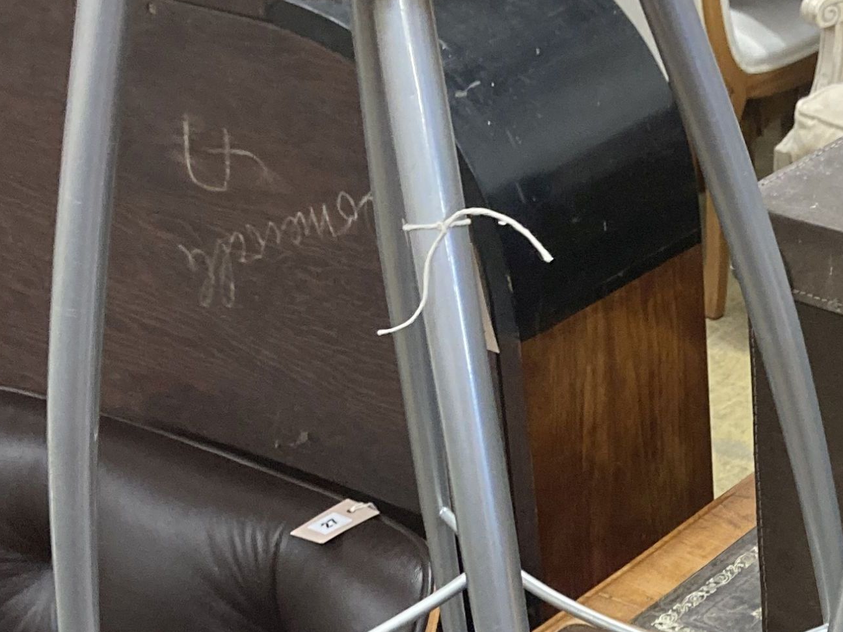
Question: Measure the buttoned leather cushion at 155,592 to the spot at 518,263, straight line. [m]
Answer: 0.49

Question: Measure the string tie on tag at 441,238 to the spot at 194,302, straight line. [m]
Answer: 1.51

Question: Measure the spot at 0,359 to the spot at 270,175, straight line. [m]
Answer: 0.67

